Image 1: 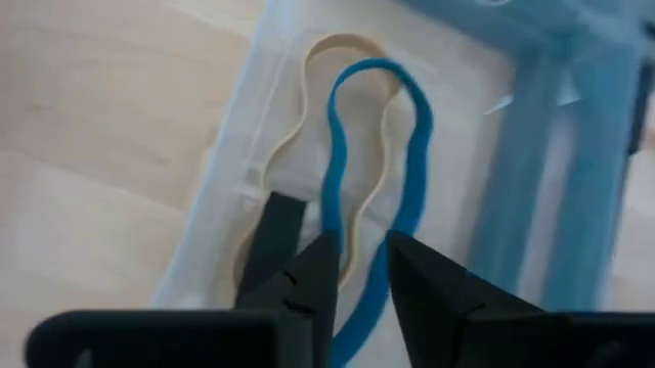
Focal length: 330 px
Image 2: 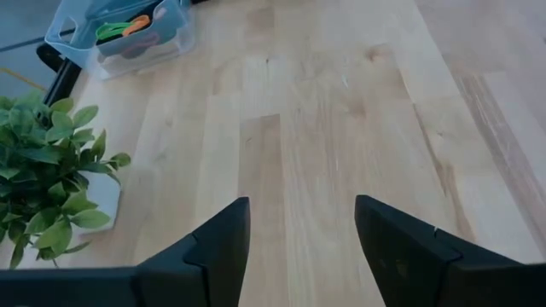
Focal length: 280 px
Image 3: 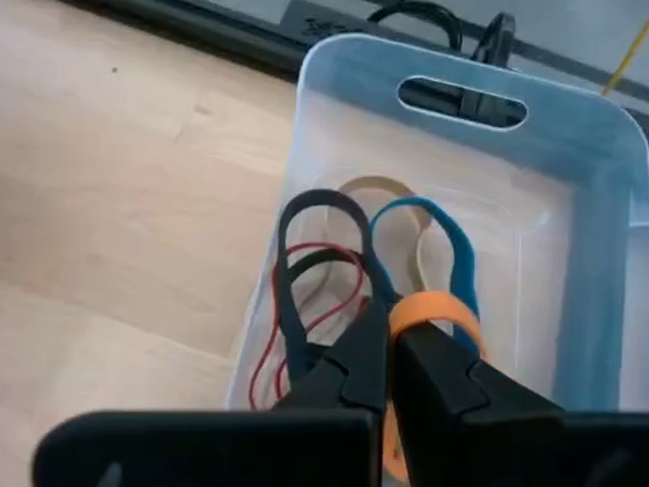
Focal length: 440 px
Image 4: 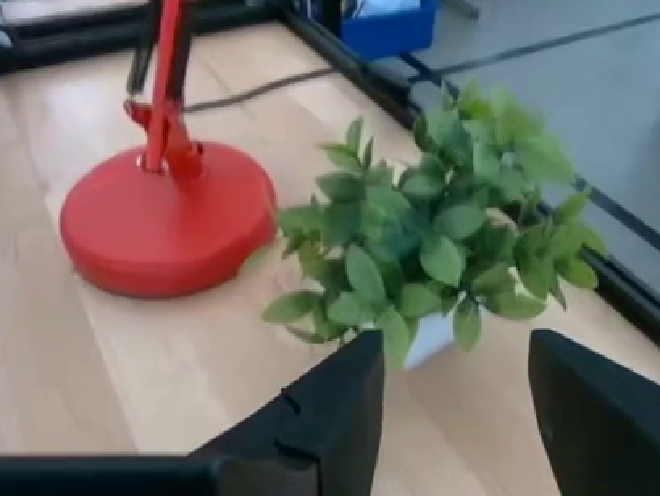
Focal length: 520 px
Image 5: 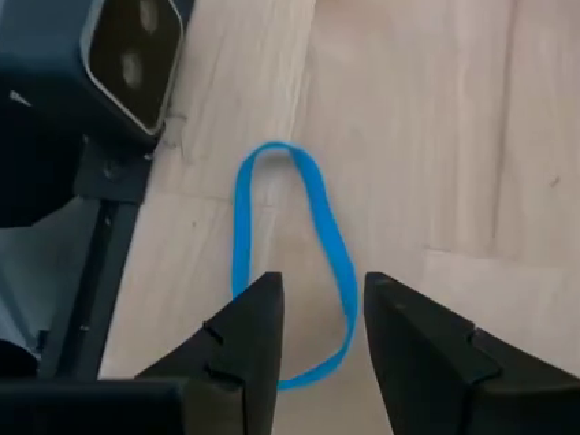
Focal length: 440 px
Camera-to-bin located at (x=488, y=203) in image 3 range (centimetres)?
About 24.1 cm
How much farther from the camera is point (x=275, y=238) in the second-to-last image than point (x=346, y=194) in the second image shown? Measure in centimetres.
14.0 cm
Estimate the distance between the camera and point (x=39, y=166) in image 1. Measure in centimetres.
About 14.9 cm
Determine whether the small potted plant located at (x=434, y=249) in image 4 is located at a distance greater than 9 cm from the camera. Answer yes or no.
Yes
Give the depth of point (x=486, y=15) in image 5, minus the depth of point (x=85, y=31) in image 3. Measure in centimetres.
-11.1 cm
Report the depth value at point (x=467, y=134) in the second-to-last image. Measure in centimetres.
About 22.4 cm
